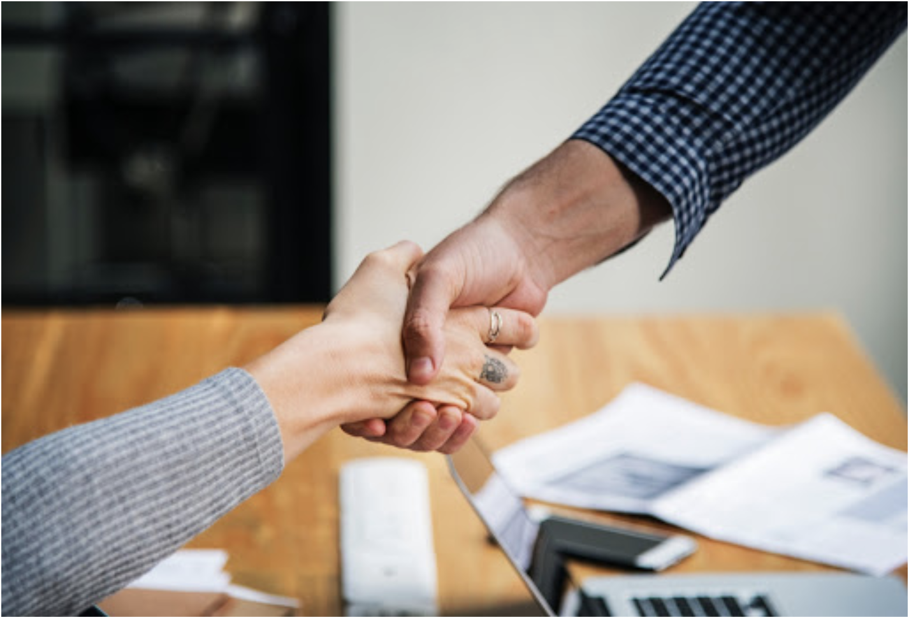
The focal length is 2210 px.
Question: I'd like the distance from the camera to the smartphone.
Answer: 1.54m

